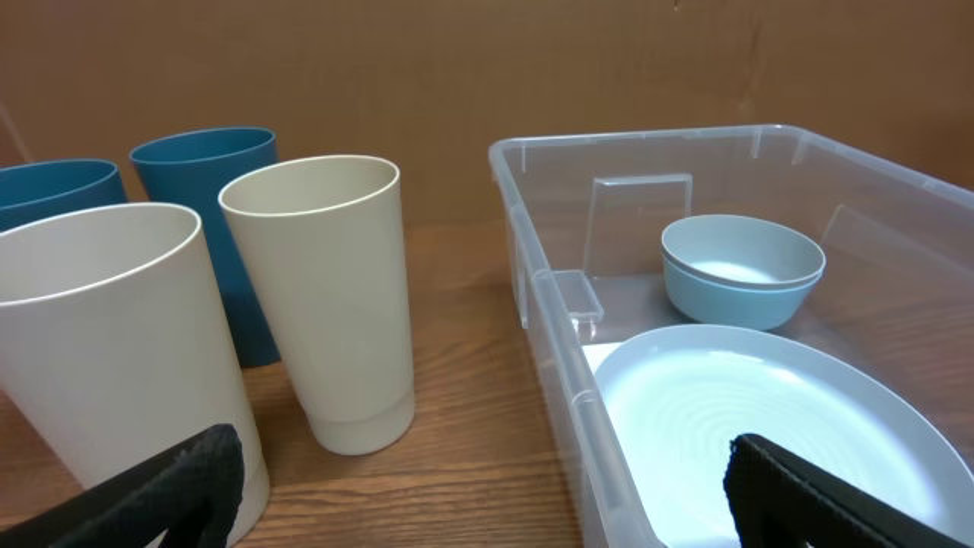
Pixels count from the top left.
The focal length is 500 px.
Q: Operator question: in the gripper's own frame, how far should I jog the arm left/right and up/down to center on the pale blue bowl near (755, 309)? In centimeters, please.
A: Right 19.8 centimeters and down 11.1 centimeters
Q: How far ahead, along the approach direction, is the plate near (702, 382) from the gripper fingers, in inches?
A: 7.5 inches
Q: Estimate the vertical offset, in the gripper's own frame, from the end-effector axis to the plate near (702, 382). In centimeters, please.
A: Down 13.3 centimeters
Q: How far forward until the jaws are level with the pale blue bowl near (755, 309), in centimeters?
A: 24.7 centimeters
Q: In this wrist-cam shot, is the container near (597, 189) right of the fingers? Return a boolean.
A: True
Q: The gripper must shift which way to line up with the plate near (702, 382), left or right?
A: Right
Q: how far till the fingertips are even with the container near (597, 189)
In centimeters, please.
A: 36.3 centimeters
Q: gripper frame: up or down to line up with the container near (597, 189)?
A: Down
